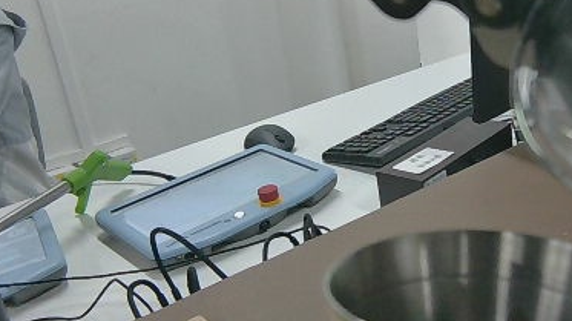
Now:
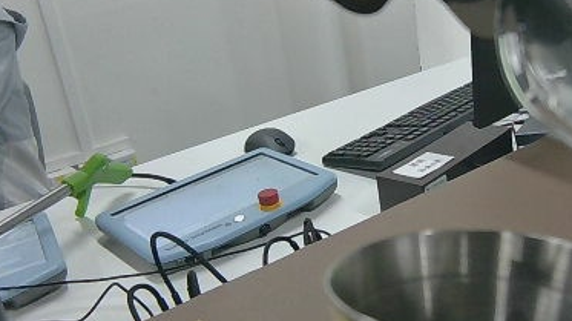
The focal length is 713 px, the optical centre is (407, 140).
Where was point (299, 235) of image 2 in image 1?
[299, 231]
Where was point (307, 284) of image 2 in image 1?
[307, 281]
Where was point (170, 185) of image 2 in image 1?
[170, 181]
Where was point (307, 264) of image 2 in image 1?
[307, 261]
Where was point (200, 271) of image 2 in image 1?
[199, 267]
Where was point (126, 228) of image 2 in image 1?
[126, 224]
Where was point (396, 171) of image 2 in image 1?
[396, 166]
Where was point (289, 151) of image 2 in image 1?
[288, 147]
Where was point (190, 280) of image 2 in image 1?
[190, 276]
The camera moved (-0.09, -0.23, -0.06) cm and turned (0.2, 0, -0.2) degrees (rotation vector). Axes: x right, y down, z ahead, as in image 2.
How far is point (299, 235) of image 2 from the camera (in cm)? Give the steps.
In image 1: (299, 231)
Lens distortion: small
Corrected for the turn = (299, 231) rotated by (-0.2, 0, 0.2) degrees = (299, 233)
Parallax in y = 233 - 235 = -2 px, too small to triangulate
Estimated depth ≈ 94.3 cm
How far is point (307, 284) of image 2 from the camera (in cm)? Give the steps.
In image 1: (307, 281)
Lens distortion: small
Corrected for the turn = (307, 281) rotated by (-0.2, 0, 0.2) degrees = (306, 283)
Parallax in x = 306 - 307 = -1 px, too small to triangulate
Estimated depth ≈ 65.1 cm
